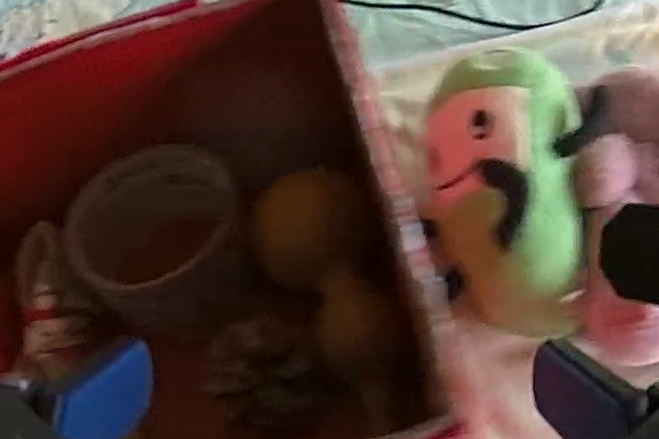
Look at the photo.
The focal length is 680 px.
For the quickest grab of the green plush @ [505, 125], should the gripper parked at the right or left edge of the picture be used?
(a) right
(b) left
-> (a) right
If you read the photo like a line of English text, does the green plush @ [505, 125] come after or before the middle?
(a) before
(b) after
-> (b) after
